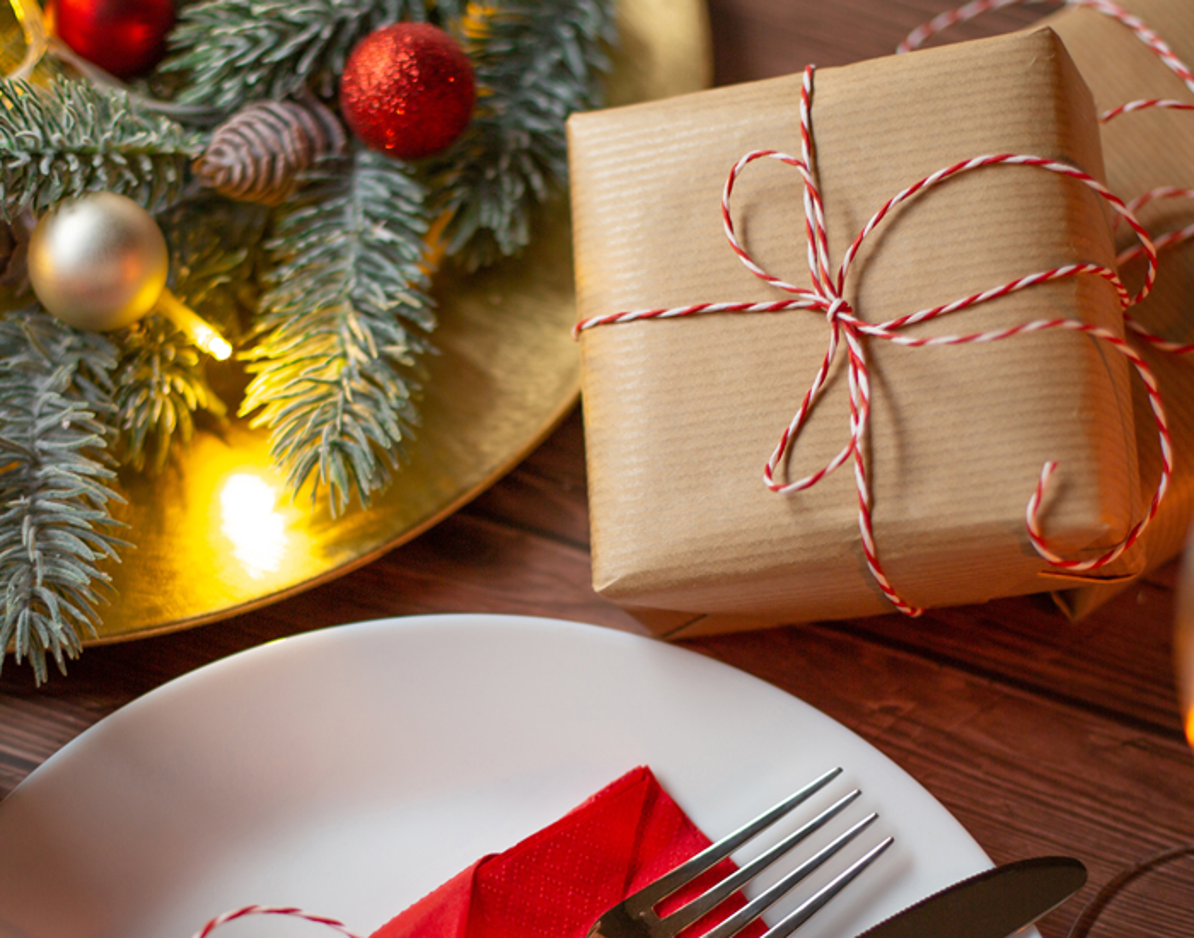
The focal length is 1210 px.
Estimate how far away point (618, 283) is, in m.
0.31
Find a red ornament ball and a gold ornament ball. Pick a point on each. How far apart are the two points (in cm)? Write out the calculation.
Red ornament ball: at (408, 91), depth ≈ 32.1 cm
Gold ornament ball: at (98, 261), depth ≈ 30.5 cm
Offset in the image plane ≈ 9.0 cm
Depth offset = 32.1 - 30.5 = 1.6 cm
Distance = √(offset in the image plane² + depth offset²) = √(9.0² + 1.6²) = 9.1 cm
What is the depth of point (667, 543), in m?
0.29
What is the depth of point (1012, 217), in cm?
28.5
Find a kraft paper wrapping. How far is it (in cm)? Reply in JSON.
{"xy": [765, 362], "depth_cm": 29.5}
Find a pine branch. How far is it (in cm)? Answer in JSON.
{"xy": [343, 326], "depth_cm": 32.7}
